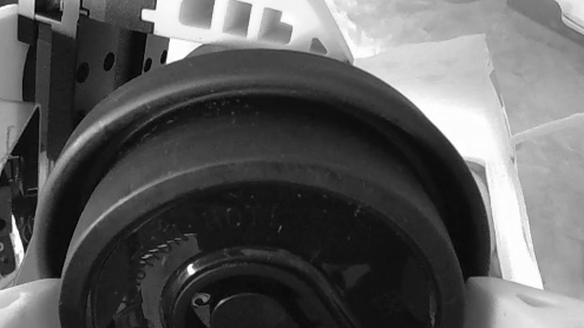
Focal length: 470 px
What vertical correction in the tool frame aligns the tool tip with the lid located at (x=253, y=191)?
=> 3.4cm up
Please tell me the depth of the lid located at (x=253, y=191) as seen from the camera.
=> about 6.9cm
